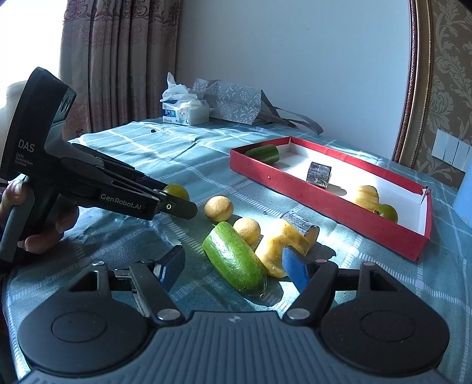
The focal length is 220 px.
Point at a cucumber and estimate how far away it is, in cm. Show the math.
Position in the image: (228, 252)
Edge pixels: (221, 275), (251, 249)
Size in pixels = √((251 - 221)² + (275 - 249)²) = 40 px
Real size ≈ 3.1 cm
Depth = focal length × real size / size in pixels = 220 × 3.1 / 40 = 17.1 cm
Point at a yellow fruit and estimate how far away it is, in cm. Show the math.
Position in the image: (218, 208)
Edge pixels: (210, 219), (228, 198)
Size in pixels = √((228 - 210)² + (219 - 198)²) = 28 px
Real size ≈ 2.9 cm
Depth = focal length × real size / size in pixels = 220 × 2.9 / 28 = 22.8 cm
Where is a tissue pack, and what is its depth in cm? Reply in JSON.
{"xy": [184, 112], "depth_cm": 61.8}
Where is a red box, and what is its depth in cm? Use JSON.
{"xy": [407, 237], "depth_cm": 18.2}
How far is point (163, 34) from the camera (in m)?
1.003
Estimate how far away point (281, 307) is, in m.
0.151
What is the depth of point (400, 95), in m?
0.508
